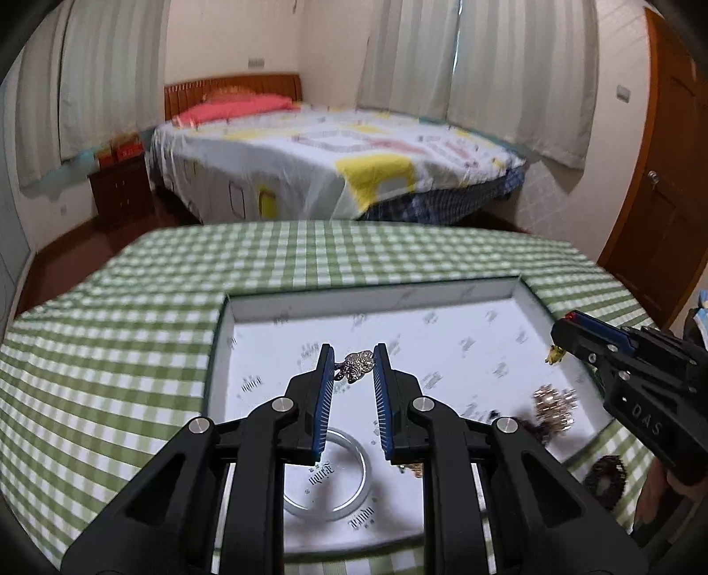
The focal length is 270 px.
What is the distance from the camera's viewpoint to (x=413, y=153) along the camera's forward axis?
629 mm

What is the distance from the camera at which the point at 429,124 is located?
1506 mm

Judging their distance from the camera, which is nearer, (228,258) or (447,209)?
(228,258)

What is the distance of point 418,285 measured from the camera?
0.269m

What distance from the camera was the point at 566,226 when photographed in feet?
4.223

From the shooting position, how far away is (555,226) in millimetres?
1341

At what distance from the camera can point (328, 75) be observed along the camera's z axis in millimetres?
1945

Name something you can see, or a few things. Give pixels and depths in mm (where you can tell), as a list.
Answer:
- bed (336,159): 482 mm
- dark beaded bracelet (606,479)
- white bangle (327,504)
- shallow white box (529,300): 275 mm
- silver rhinestone brooch (358,365)

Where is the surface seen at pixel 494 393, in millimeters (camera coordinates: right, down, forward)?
(123, 95, 204)

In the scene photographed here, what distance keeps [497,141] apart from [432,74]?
61.3cm

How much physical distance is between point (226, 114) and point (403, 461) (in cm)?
204.2

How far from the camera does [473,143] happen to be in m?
1.138

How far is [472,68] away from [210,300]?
1834mm

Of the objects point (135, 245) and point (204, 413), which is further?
point (135, 245)

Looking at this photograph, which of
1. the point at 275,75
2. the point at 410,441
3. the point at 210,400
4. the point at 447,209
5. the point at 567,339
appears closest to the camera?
the point at 410,441

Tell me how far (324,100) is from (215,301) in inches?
100.45

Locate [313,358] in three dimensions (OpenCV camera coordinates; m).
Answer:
(-0.035, 0.062, 0.227)

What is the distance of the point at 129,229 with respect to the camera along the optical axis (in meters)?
1.364
